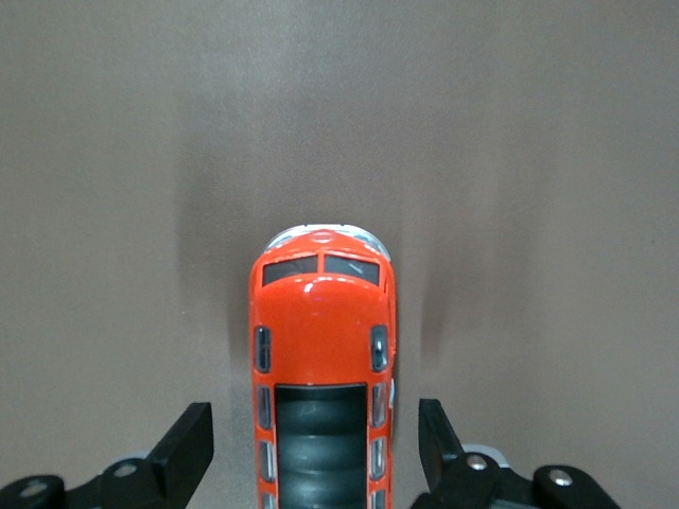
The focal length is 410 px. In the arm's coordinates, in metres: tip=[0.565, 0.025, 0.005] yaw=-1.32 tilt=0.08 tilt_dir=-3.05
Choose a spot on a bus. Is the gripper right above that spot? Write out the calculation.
Bus: at (320, 366)
Where the gripper would land: (316, 414)
Gap right in the image ≈ 0.005 m
Gap up in the image ≈ 0.038 m
Image right, in the arm's axes = (cos(yaw), sin(yaw)) = (cos(-1.32), sin(-1.32)) = (0.248, -0.969)
Image up, in the arm's axes = (-sin(yaw), cos(yaw)) = (0.969, 0.248)
Move = gap right * image right + gap up * image up = 0.005 * (0.248, -0.969) + 0.038 * (0.969, 0.248) = (0.038, 0.005) m
Goal = tip + move = (0.565, 0.025) + (0.038, 0.005) = (0.603, 0.030) m
Distance to move = sqrt(0.038^2 + 0.005^2) = 0.038 m
Lined up (within 0.02 m)? 0.038 >= 0.02, so no
